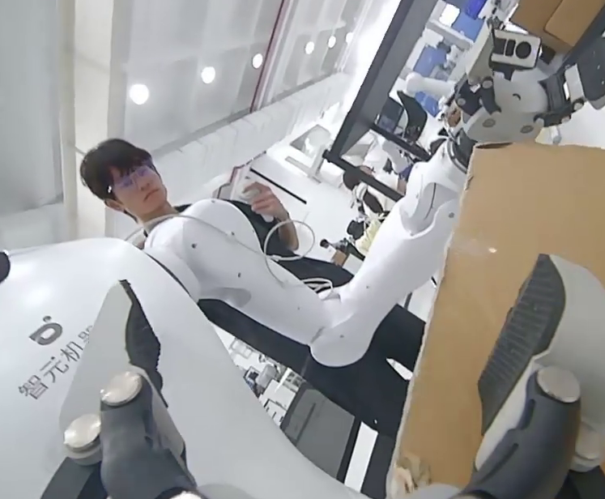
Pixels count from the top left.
1. How far is point column 534, row 483 from where the picture was taken?
About 0.059 metres.
2. Need depth of point column 226, row 476 from the camera.
About 0.344 metres.
3. I need to know which is nearer the camera, point column 326, row 44 or point column 262, row 298.
Point column 262, row 298.
4. How far away does point column 98, row 428 sit from the point where this was shot?
About 0.084 metres.
